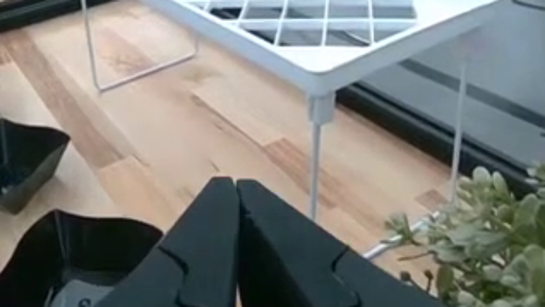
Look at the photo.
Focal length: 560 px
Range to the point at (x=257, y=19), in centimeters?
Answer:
About 31.6cm.
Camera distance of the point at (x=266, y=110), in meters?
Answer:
The camera is 0.528m from the point at (x=266, y=110).
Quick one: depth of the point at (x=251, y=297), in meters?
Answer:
Roughly 0.090m.
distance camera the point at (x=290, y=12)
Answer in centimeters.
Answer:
33.2cm.
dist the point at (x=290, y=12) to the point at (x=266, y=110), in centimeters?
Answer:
Estimated: 20.2cm.
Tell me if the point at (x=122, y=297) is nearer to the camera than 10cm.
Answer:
yes
